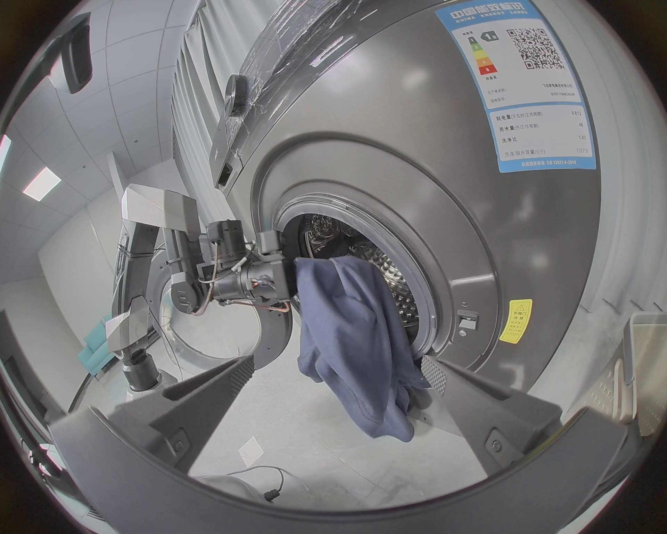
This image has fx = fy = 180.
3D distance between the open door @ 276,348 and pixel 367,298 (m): 0.392
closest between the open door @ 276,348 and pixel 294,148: pixel 294,148
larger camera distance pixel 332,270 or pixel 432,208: pixel 332,270
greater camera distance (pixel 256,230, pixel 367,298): pixel 256,230
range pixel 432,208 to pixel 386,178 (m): 0.045
